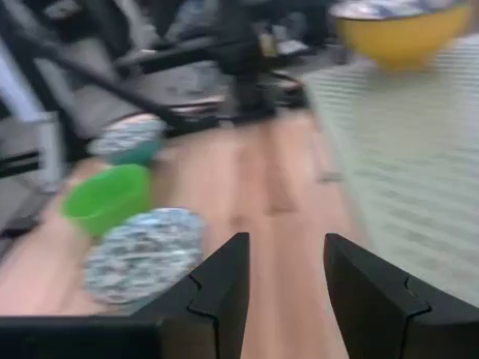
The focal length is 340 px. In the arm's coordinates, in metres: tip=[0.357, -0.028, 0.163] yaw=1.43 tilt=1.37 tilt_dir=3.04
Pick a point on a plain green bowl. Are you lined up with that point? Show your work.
Plain green bowl: at (102, 198)
Spot straight below the gripper: (303, 324)
Gap right in the picture ≈ -0.270 m
Gap up in the picture ≈ 0.326 m
Picture right, in the arm's axes = (cos(yaw), sin(yaw)) = (cos(1.43), sin(1.43)) = (0.140, 0.990)
Picture up, in the arm's axes = (-sin(yaw), cos(yaw)) = (-0.990, 0.140)
Move = gap right · picture right + gap up · picture up = -0.270 · (0.140, 0.990) + 0.326 · (-0.990, 0.140) = (-0.361, -0.222) m
Target = tip + move = (0.357, -0.028) + (-0.361, -0.222) = (-0.004, -0.250) m
Length of the move = √((-0.361)² + (-0.222)²) = 0.424 m
Lined up (within 0.02 m)? 0.424 ≥ 0.02, so no
